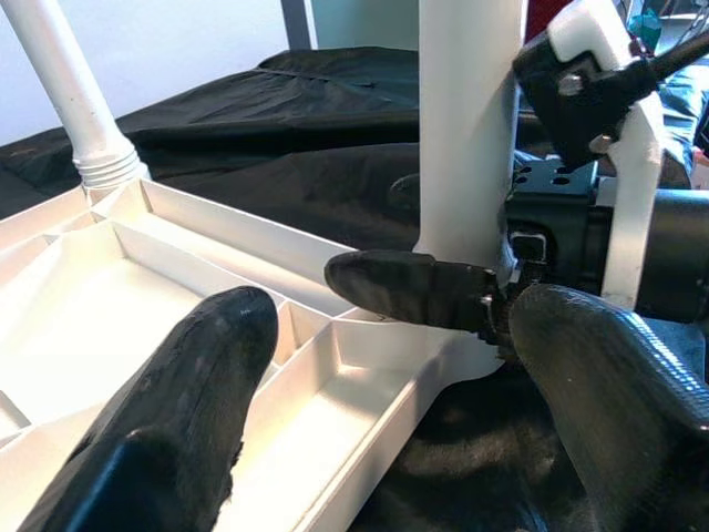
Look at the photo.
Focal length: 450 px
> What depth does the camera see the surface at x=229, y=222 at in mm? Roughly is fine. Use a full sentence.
In camera coordinates, the surface at x=229, y=222 has a depth of 325 mm.
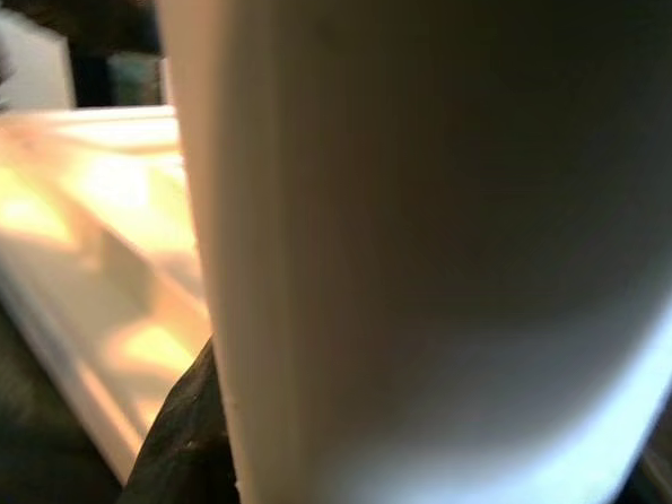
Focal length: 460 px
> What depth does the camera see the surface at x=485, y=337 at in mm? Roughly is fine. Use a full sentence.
In camera coordinates, the surface at x=485, y=337 has a depth of 55 mm.
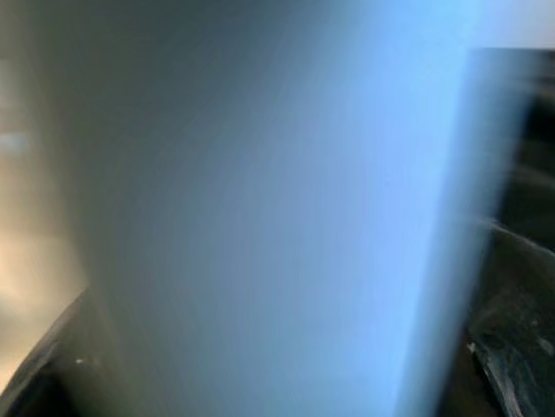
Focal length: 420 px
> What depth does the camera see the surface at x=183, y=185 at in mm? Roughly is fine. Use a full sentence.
In camera coordinates, the surface at x=183, y=185 has a depth of 80 mm.
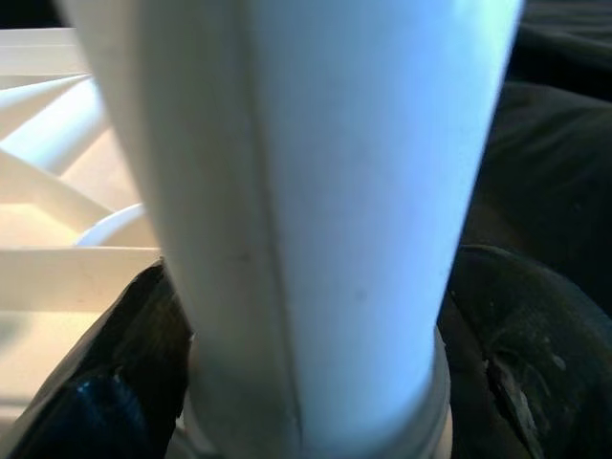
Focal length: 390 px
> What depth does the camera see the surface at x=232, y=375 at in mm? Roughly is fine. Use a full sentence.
In camera coordinates, the surface at x=232, y=375 has a depth of 62 mm.
